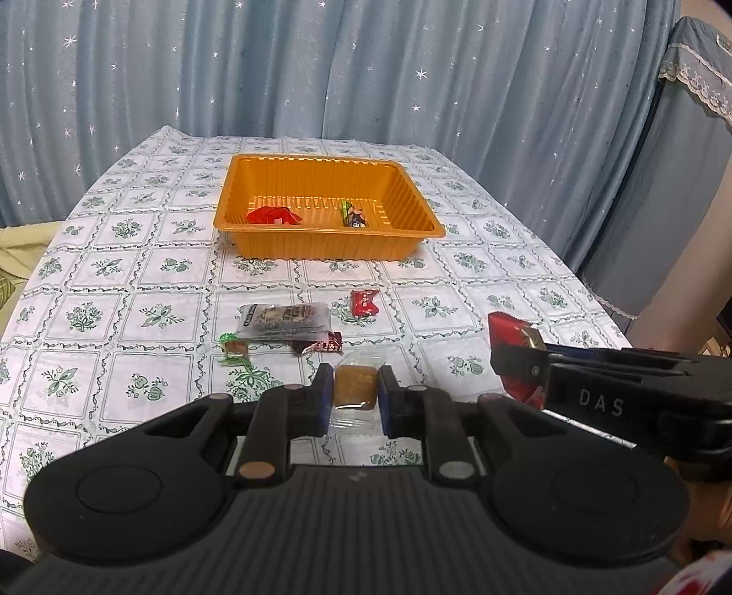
- closer one (the green-wrapped candy near x=234, y=348, the orange tray near x=320, y=250): green-wrapped candy
- the dark red wrapper near x=323, y=343-the small red packet near x=365, y=302 closer to camera: dark red wrapper
- depth of the spot at x=449, y=125 (centimetres): 95.1
- more distant: the spot at x=245, y=209 or the spot at x=530, y=414: spot at x=245, y=209
